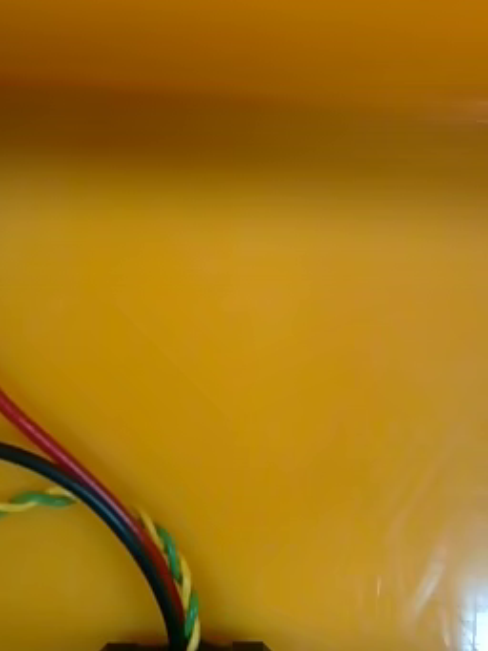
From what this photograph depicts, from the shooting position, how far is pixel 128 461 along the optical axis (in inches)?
3.65

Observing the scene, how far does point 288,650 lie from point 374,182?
6.2 centimetres

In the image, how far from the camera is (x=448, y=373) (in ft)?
0.307

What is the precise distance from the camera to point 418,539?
100 millimetres

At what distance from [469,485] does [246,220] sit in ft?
0.146

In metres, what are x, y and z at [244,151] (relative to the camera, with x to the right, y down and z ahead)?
(0.000, -0.020, 0.084)

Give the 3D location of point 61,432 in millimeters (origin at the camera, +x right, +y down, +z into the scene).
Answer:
(-22, 13, 91)

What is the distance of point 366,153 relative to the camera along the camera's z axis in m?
0.086

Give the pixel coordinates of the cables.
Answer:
(162, 575)

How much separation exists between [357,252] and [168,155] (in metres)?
0.024

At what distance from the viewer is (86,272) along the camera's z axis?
0.086 meters

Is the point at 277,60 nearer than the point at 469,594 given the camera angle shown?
Yes

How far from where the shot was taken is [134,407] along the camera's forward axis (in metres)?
0.091

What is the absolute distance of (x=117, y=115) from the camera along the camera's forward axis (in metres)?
0.082

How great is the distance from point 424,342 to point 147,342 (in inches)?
1.30

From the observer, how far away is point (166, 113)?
0.083 m
